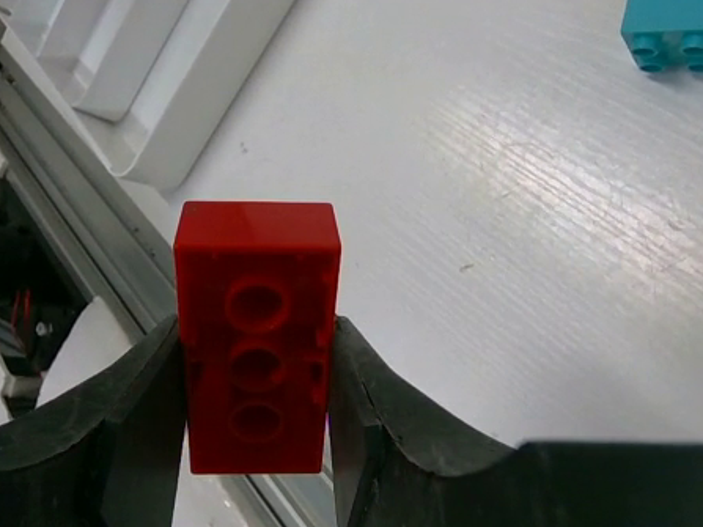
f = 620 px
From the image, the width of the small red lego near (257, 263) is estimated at 1.2 in.
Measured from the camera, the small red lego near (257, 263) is 4.5 in away.
